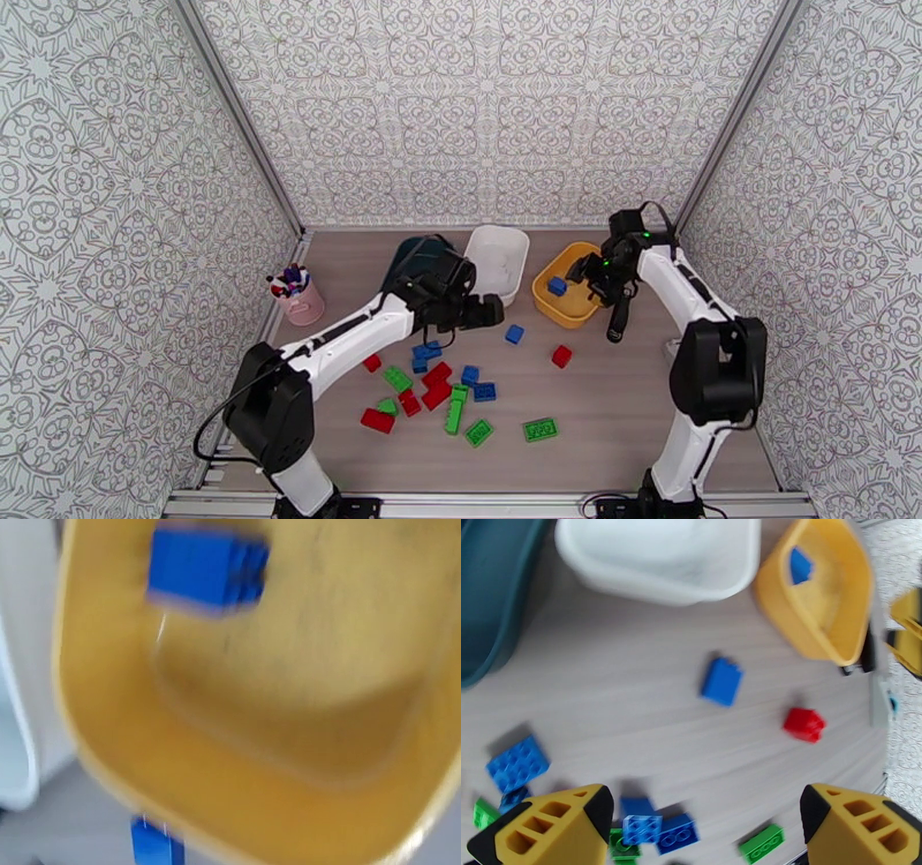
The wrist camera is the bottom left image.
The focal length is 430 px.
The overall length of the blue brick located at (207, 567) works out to 0.049 m.
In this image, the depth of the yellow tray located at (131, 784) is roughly 0.177 m.
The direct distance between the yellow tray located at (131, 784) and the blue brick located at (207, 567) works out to 0.094 m.
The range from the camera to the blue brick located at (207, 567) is 0.162 m.
